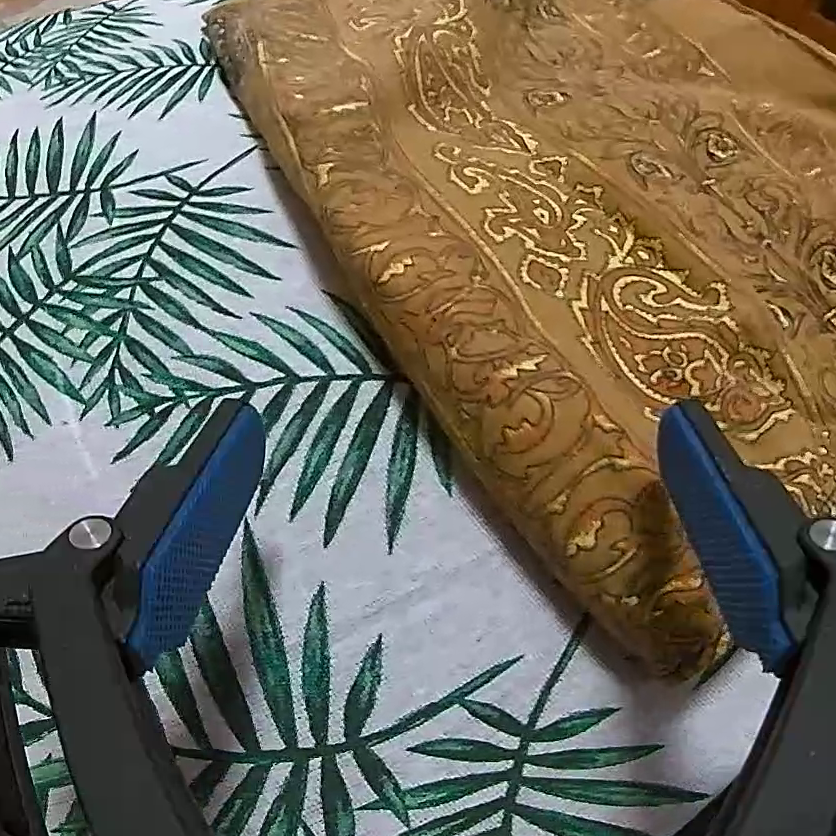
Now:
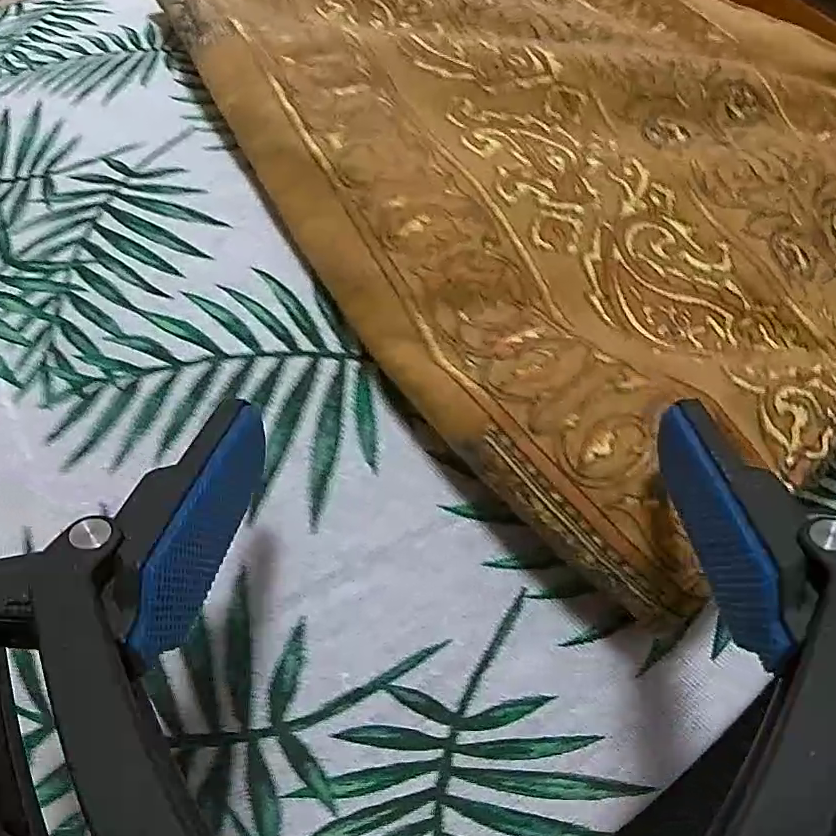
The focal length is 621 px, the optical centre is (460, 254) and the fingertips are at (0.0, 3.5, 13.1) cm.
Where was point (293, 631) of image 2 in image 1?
[370, 649]
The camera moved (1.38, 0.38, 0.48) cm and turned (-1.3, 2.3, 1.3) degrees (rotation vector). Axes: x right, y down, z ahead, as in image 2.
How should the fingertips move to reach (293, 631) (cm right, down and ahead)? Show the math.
Same point in image 1: (370, 649)
Lens distortion: too large to triangulate
Estimated depth ≈ 11.7 cm
Right of the camera ≈ -3.7 cm
Down from the camera ≈ 8.5 cm
From the fingertips = (right, down, depth) − fingertips = (-3.7, 8.5, 11.7) − (0.0, 3.5, 13.1) = (-3.7, 5.0, -1.4) cm
Between the fingers? no
